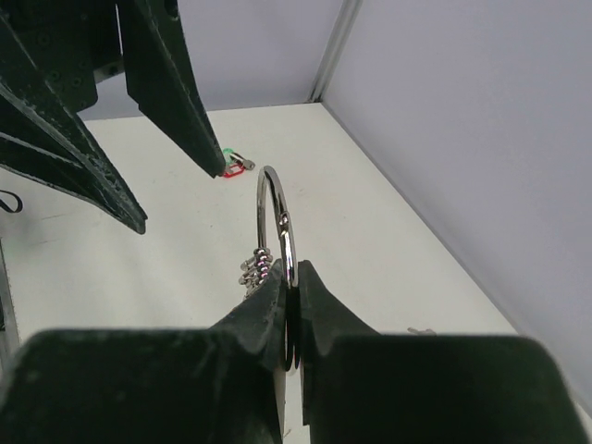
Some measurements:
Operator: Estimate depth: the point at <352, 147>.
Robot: Somewhere near 33.9 in.
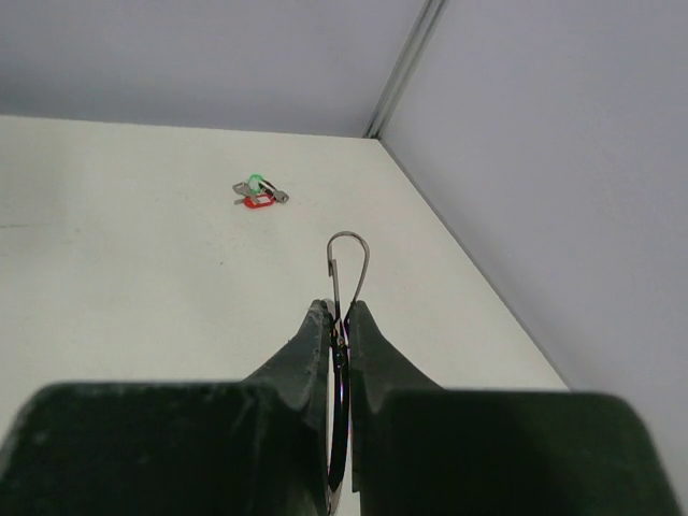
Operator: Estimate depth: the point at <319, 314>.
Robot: Somewhere near 5.0 in.
